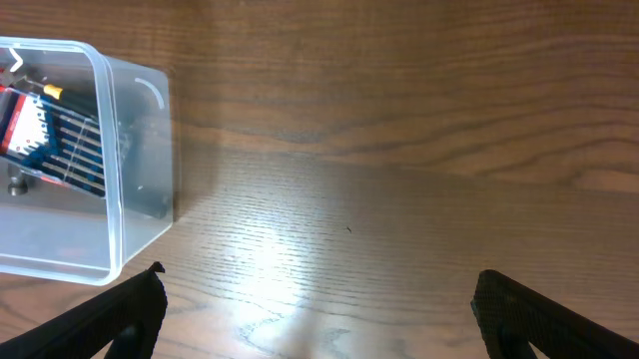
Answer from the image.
What's the horizontal offset of the container near (74, 230) from the tool tip in this view? Measure in millimeters. Count right as positive.

-280

Suppose you drive the end effector forward by 120mm. Would you still come up short of the container near (74, 230)? Yes or no?

yes

